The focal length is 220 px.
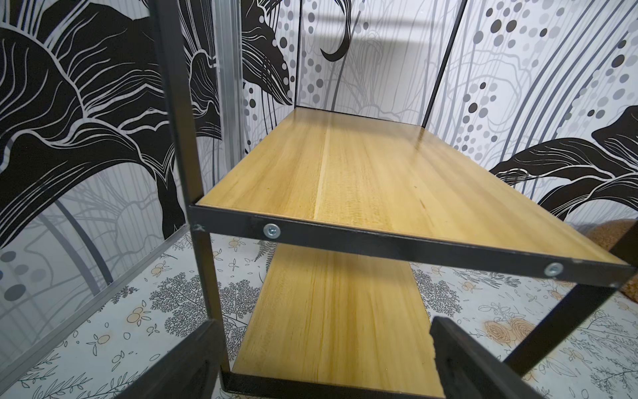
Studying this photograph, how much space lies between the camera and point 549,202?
44.8 centimetres

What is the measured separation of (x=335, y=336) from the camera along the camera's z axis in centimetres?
22.5

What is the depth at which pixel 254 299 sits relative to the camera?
25.7 cm

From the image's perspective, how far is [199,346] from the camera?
0.08 metres

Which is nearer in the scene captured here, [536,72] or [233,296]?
[233,296]

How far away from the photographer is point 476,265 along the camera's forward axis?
0.340 feet

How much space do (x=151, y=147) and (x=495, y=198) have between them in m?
0.42

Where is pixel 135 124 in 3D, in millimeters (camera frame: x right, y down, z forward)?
(-252, -96, 302)

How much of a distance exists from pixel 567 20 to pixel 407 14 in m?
0.24

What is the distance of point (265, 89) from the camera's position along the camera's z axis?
47.7cm

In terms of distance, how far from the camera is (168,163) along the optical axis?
0.37m

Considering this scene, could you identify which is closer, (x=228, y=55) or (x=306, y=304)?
(x=306, y=304)

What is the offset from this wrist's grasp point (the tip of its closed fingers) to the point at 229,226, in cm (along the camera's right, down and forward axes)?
(-4.2, -3.9, 0.5)

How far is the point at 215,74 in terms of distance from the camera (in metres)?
0.44

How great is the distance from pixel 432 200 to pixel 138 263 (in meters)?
0.42

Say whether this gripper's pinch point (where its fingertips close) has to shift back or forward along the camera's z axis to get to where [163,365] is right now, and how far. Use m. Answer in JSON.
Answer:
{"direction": "back", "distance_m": 0.026}

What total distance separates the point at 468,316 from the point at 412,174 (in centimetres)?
22.3

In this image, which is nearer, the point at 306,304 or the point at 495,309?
the point at 306,304

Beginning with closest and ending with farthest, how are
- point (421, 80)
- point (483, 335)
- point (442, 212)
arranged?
point (442, 212)
point (483, 335)
point (421, 80)

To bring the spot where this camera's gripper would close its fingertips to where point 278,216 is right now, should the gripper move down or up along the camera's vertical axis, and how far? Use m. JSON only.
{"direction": "up", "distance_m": 0.044}

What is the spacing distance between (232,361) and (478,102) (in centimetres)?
51.9

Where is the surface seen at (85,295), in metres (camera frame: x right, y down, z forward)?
(-0.302, 0.113, 0.285)

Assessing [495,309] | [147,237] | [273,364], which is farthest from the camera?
[147,237]

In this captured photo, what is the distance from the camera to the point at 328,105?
1.532 feet

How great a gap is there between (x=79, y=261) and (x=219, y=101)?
33.8 cm

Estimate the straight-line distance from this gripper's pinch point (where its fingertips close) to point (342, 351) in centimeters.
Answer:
14.6

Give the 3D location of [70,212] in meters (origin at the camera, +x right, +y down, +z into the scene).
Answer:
(-0.283, 0.012, 0.251)
